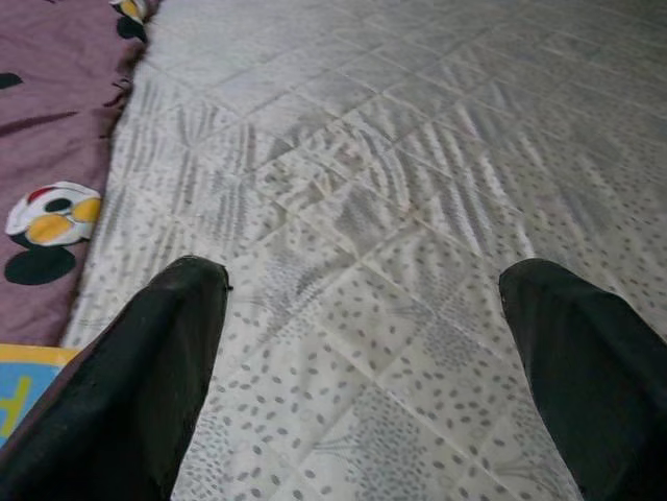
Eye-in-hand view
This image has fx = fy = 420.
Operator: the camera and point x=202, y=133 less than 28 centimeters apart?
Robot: No
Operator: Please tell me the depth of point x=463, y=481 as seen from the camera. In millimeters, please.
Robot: 334 millimeters
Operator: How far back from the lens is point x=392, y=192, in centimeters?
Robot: 53.1 centimeters
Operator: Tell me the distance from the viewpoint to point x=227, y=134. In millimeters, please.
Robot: 584 millimeters
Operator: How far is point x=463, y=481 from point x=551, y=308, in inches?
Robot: 12.2 inches
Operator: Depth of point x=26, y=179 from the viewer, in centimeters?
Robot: 48.1 centimeters
